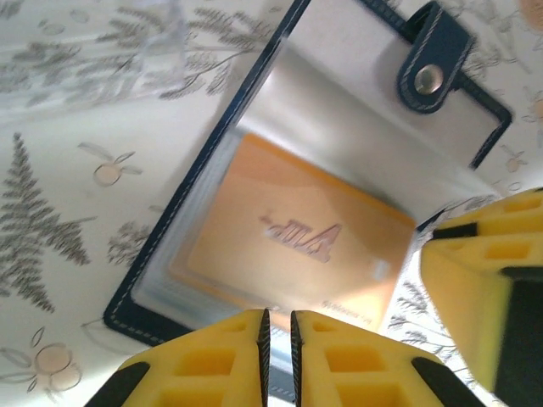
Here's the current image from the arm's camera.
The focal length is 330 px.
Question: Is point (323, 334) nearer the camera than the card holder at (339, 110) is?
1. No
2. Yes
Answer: 2. Yes

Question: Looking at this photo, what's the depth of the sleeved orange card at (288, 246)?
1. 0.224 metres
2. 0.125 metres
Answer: 2. 0.125 metres

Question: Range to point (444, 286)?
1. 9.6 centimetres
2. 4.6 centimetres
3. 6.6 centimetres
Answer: 1. 9.6 centimetres

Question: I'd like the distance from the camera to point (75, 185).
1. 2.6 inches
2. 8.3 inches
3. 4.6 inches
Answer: 3. 4.6 inches

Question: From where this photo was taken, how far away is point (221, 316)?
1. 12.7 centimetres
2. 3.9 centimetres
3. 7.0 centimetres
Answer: 1. 12.7 centimetres

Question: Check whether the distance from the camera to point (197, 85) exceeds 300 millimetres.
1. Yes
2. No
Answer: 2. No

